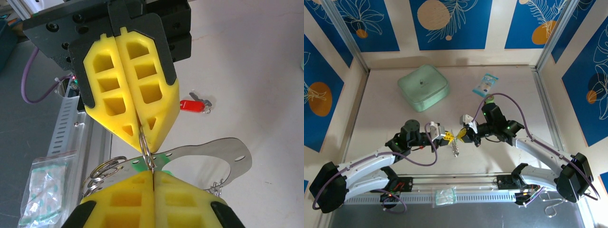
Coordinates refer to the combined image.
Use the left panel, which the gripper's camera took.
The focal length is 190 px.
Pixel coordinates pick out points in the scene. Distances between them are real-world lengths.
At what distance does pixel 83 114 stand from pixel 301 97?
0.399 metres

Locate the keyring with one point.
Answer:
(148, 155)

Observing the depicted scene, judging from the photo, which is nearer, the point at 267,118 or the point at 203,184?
the point at 203,184

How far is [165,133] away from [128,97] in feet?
0.092

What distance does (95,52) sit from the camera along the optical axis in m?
0.098

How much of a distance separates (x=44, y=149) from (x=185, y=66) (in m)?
0.337

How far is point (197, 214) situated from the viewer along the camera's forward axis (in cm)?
5.8

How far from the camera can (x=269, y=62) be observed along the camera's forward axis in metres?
0.361

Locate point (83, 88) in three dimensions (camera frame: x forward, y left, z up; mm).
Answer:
(97, 35, 14)

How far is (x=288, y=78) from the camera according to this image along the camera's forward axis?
1.081ft

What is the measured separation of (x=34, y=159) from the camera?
0.351m

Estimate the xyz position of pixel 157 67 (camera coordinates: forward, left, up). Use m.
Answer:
(0.096, -0.004, 0.024)

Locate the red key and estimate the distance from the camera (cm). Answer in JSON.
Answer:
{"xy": [192, 105], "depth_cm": 33.8}

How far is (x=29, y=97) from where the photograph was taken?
0.468 metres

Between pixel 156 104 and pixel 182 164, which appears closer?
pixel 156 104

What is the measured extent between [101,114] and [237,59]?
0.374 meters

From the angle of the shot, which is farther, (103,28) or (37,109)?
(37,109)

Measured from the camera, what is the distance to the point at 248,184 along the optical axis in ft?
0.814

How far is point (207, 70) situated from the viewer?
38.7 centimetres
